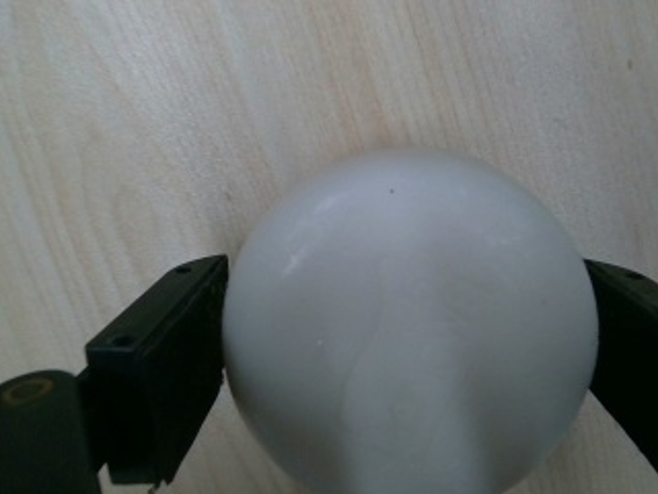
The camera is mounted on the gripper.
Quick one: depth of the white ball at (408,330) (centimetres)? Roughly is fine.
6

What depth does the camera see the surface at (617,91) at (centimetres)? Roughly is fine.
10

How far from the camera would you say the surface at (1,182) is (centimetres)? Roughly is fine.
11

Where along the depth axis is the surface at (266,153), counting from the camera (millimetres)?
104

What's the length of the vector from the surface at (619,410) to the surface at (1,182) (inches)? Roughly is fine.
6

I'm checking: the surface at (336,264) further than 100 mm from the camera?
No.

